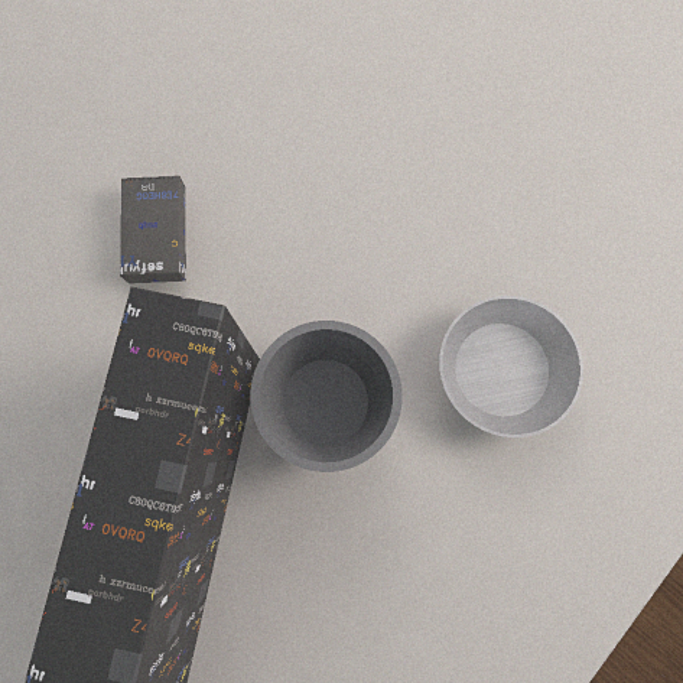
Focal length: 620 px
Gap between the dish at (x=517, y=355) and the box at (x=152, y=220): 157 mm
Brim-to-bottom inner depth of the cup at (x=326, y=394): 47 mm
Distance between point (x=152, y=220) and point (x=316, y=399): 145 mm
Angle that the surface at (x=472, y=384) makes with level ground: 0°
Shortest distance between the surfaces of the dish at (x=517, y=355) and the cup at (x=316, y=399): 31 mm
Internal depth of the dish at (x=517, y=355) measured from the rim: 18 mm
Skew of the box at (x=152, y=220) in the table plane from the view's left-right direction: 87°
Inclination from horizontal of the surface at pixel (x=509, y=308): 59°
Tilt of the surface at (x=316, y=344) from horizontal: 79°
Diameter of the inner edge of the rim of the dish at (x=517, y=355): 77 mm
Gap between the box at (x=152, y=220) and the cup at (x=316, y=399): 79 mm
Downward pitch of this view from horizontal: 80°
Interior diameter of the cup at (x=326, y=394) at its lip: 67 mm
